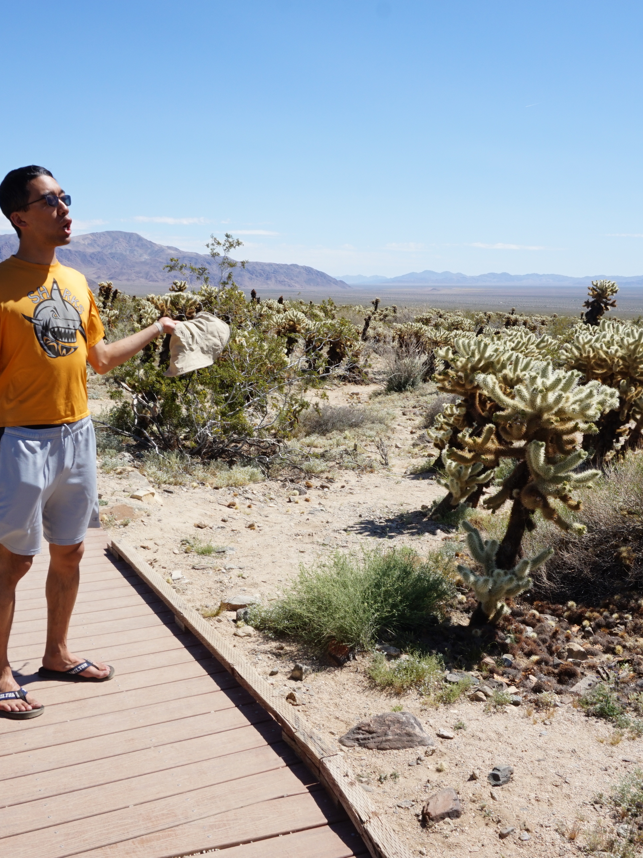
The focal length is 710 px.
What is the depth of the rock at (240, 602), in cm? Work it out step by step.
Endpoints: (220, 605), (259, 598)
Physical size ≈ 33.4 cm
Size in pixels = √((259 - 220)² + (605 - 598)²) = 40 px
Depth = focal length · physical size / size in pixels = 710 · 33.4 / 40 = 592.9 cm
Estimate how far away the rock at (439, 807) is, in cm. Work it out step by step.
Endpoints: (422, 809), (461, 809)
Physical size ≈ 20.1 cm
Size in pixels = 461 - 422 = 39 px
Depth = focal length · physical size / size in pixels = 710 · 20.1 / 39 = 365.9 cm
